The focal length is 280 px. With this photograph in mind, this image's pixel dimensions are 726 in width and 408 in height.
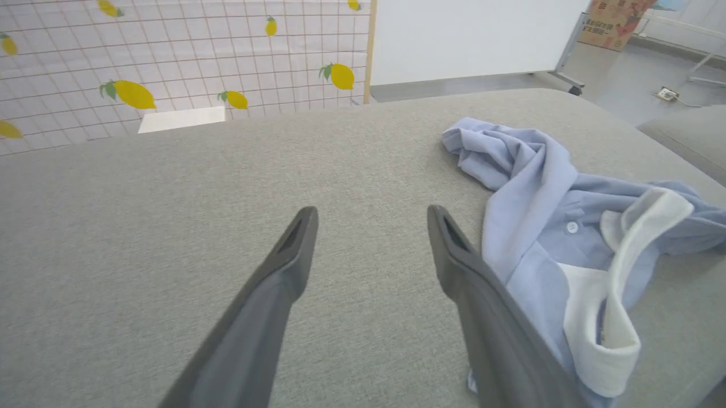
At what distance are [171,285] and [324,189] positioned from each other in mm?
157

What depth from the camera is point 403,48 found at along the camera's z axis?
43.46 inches

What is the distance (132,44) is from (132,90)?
0.404ft

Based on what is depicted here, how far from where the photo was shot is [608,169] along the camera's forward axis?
0.371m

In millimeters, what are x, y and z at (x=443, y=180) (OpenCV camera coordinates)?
(92, -28, 321)

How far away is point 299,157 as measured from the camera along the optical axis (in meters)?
0.333

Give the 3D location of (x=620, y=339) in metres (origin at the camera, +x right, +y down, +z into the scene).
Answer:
(0.178, 0.094, 0.189)

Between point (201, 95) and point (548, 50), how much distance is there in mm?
1606

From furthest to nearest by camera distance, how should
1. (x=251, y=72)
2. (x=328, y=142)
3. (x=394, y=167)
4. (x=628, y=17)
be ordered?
(x=628, y=17) > (x=251, y=72) > (x=328, y=142) > (x=394, y=167)

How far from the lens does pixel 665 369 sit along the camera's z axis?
22.1 cm

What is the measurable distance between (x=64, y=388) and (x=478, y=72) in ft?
5.173

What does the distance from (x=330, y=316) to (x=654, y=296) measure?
30.7 centimetres

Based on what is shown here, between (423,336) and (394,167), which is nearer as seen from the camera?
(423,336)

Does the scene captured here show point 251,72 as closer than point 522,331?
No

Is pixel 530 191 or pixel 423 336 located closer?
pixel 423 336

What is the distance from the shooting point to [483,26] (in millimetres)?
1156

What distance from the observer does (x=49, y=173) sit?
0.973ft

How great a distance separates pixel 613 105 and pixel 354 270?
6.285 feet

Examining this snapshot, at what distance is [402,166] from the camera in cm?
33.2

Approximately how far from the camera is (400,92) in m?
1.244

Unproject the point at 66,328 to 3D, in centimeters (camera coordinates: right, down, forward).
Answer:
(-21.1, 8.9, 18.8)

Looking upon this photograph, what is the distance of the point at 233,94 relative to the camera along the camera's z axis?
2.692ft

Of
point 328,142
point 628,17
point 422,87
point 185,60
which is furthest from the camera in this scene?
point 628,17
